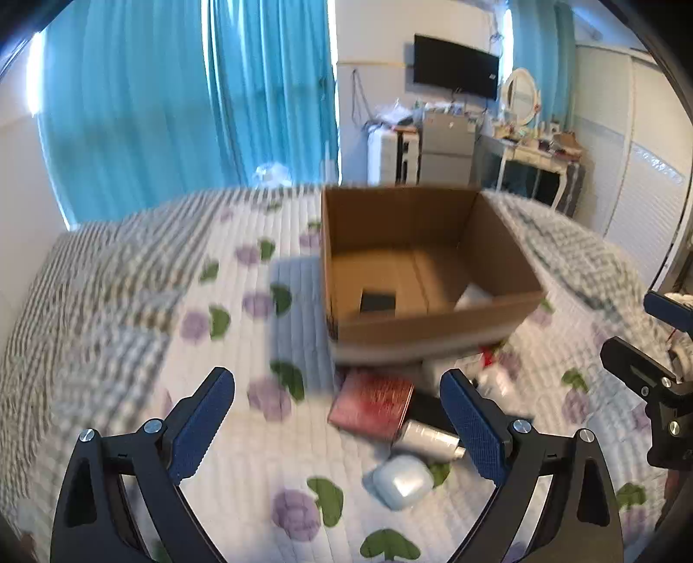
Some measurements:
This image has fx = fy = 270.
Measured point to point, the bed at (129, 346) and the spot at pixel (519, 315) are 39 centimeters apart.
The bed at (129, 346) has a depth from the camera of 20 centimeters.
The range from the camera to the spot at pixel (284, 519) is 15 centimeters.
The estimated distance from the spot at pixel (339, 507) to the spot at pixel (409, 242) is 35 centimeters.
